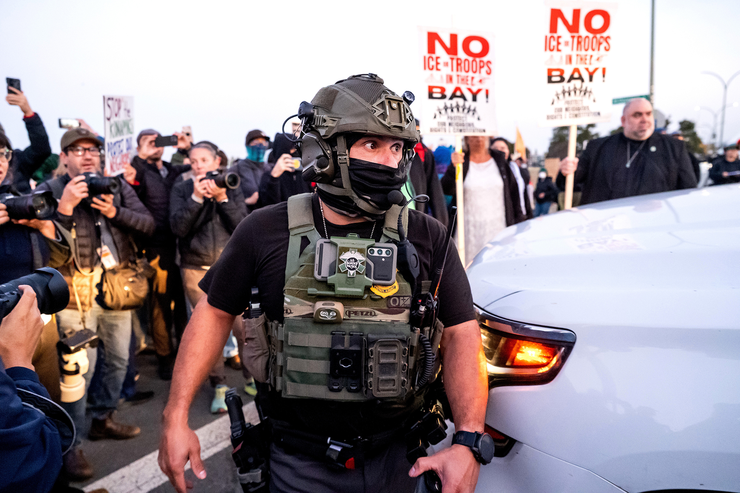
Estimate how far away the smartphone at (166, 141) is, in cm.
360.0
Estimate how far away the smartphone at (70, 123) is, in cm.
400.0
